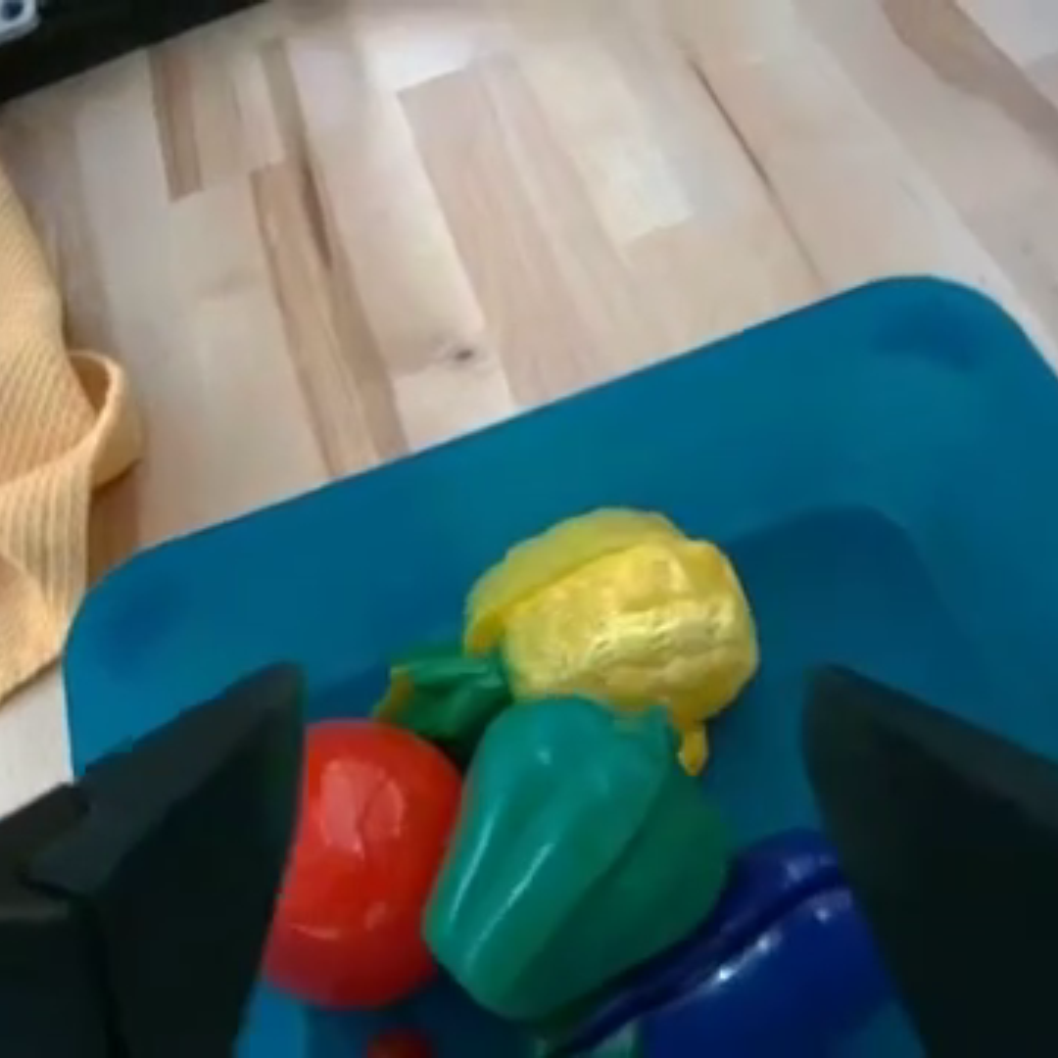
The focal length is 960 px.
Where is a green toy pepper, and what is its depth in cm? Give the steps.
Location: (589, 847)
Edge pixels: (425, 927), (683, 770)
Apparent size = sqrt((683 - 425)^2 + (927 - 770)^2) = 302 px
Actual size: about 5.1 cm
Depth = focal length * actual size / apparent size = 960 * 5.1 / 302 = 16.2 cm
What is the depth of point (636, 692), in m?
0.183
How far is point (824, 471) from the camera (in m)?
0.231
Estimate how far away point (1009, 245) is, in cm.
26.8
